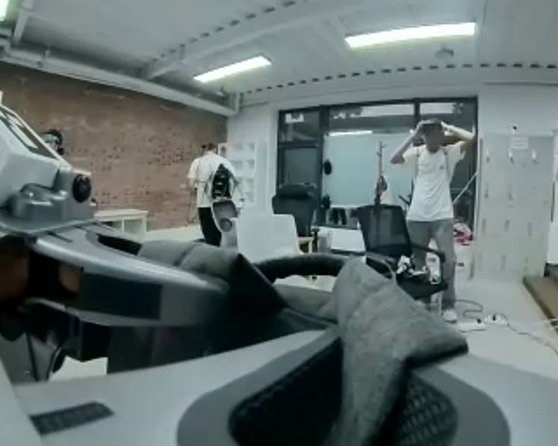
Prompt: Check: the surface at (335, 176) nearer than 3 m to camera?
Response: No.

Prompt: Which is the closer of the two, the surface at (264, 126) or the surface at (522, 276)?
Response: The surface at (522, 276).

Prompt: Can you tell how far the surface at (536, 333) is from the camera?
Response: 1.40 m.

